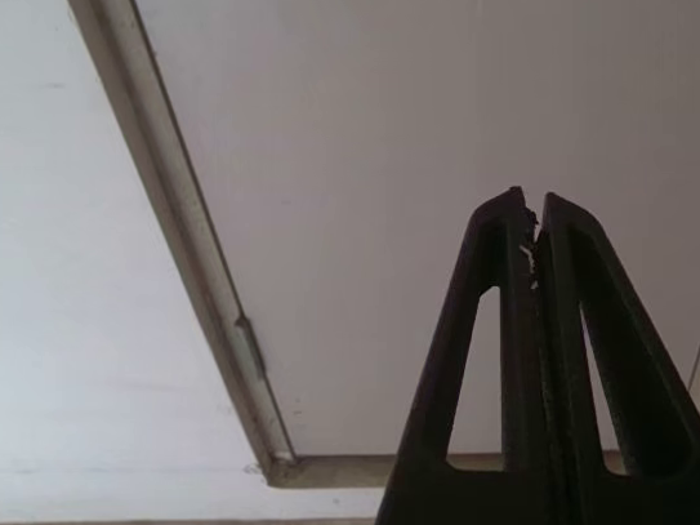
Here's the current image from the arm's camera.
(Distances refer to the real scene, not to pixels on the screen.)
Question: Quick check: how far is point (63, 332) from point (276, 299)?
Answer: 22.6 cm

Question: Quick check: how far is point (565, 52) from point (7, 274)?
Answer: 57.4 cm

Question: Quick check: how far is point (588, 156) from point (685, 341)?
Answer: 30.8 cm

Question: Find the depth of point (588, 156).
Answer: 72.2 cm

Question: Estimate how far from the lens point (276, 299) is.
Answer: 90.5 cm

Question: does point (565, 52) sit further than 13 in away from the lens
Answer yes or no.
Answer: yes

